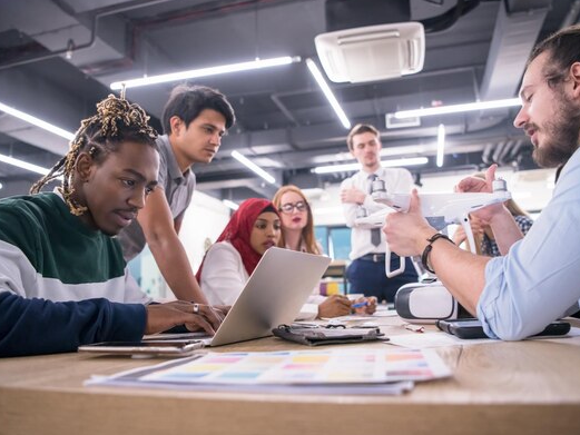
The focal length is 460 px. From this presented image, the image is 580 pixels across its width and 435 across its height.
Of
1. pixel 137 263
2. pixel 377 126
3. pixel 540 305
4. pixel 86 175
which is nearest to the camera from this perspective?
pixel 540 305

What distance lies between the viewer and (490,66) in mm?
5327

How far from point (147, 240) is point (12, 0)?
3.77 metres

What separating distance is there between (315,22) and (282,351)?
5458 millimetres

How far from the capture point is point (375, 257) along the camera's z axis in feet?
10.5

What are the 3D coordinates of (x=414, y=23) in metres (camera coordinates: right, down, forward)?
(0.86, -1.34, 3.18)

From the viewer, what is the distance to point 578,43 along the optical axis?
112cm

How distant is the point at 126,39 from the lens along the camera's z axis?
5362mm

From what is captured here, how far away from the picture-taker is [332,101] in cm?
531

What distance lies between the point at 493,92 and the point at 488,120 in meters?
1.46

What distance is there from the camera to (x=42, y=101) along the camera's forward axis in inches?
254

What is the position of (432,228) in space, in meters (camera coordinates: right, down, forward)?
(0.34, 0.03, 1.08)

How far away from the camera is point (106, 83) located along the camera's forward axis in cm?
535

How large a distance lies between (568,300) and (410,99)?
732cm

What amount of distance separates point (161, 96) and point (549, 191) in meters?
8.52

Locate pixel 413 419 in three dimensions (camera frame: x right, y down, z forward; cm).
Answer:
(10, 17, 38)

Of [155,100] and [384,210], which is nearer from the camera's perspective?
[384,210]

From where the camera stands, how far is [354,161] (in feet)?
30.0

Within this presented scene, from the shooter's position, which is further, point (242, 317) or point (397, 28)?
point (397, 28)

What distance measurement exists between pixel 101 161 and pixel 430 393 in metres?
1.12

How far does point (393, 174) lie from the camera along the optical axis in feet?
12.0

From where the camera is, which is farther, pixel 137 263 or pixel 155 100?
pixel 137 263

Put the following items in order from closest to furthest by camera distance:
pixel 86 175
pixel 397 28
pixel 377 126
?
pixel 86 175 < pixel 397 28 < pixel 377 126
